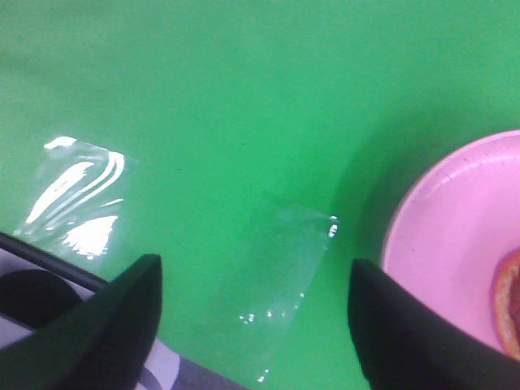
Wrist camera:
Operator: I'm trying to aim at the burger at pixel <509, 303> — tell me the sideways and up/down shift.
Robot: Right: 0.175 metres / down: 0.109 metres
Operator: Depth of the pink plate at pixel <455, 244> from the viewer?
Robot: 0.280 metres
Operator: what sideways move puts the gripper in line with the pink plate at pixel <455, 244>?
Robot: Right: 0.136 metres
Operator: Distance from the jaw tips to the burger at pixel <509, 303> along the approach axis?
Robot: 0.130 metres
